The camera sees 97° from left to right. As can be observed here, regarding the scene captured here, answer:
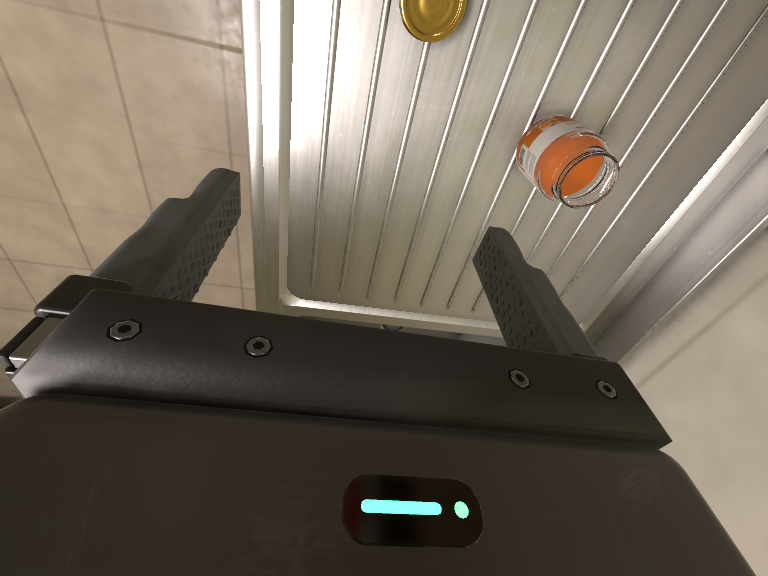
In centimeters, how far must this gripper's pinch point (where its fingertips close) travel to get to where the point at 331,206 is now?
30.7

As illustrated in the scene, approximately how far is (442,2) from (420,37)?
31 mm

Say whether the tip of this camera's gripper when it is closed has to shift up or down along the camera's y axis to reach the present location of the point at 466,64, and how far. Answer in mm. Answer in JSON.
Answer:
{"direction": "up", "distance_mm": 196}

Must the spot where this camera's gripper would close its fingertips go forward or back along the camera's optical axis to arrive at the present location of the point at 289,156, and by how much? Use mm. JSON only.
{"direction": "forward", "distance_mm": 247}

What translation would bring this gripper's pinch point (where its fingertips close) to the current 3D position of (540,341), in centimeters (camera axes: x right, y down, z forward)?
(5.6, 4.7, -4.3)

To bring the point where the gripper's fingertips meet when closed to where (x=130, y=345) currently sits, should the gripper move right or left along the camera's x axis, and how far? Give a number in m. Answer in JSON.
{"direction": "left", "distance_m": 0.033}

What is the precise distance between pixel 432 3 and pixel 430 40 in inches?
1.05

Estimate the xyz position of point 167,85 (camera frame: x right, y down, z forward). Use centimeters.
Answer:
(-70.7, -66.1, 110.7)

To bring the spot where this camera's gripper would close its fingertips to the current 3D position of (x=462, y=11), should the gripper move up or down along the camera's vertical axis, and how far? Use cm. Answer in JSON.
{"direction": "up", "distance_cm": 21.9}

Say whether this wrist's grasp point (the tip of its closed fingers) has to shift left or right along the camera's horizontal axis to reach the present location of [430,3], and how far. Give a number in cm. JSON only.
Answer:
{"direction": "right", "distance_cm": 4.8}

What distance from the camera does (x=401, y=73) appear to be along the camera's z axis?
0.348 meters

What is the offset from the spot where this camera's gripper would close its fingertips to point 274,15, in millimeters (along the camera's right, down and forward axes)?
(-93, -219, 160)

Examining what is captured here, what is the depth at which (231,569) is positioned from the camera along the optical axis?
36 mm

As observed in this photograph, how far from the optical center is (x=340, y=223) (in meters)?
0.457

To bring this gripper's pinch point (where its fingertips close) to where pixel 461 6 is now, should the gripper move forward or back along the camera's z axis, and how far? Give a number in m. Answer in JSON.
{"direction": "forward", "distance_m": 0.153}

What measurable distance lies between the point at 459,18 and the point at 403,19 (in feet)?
0.167

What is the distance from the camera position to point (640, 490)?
0.181ft

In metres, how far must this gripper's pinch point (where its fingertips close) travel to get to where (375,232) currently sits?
0.322

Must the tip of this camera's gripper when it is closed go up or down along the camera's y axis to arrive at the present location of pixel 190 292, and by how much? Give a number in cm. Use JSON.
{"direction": "down", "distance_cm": 3.1}

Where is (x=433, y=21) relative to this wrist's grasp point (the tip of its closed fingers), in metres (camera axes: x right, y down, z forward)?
(0.052, -0.214, 0.161)
